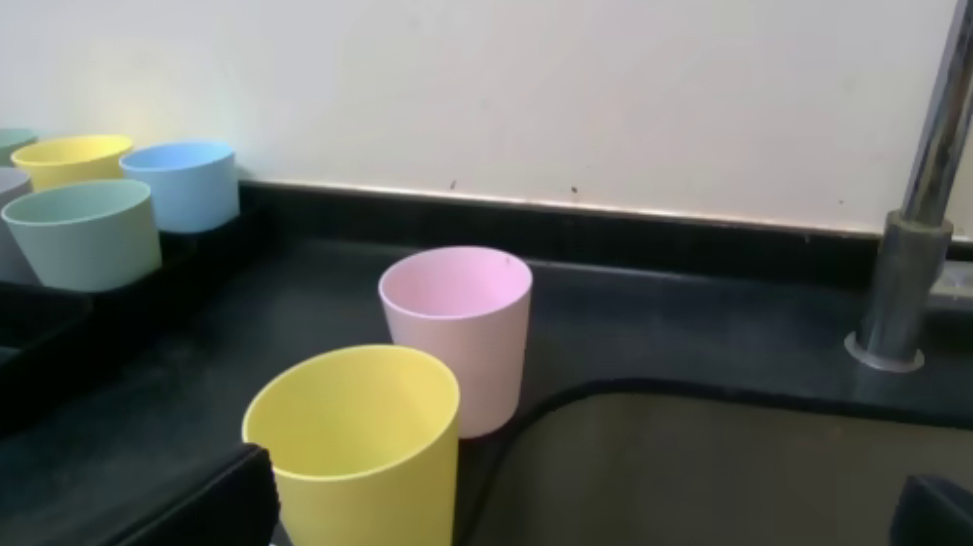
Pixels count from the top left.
Prompt: Would you need to slide right to line up with the black tray located at (51, 340)? (yes/no)
Response: No

Prompt: Is the separation between the chrome faucet located at (923, 281) and the tool tip below 60 cm? (yes/no)
Response: Yes

Prompt: For the next grasp on the yellow plastic cup located at (350, 420), shift left or shift right?
Response: Left

Prompt: Compute the distance along the gripper's forward axis from the finger tips to the black tray located at (51, 340). [cm]
Response: 20.6 cm

Prompt: Would moving the gripper 30 cm in its pointing direction leave it still before the yellow plastic cup located at (350, 420)? (yes/no)
Response: No

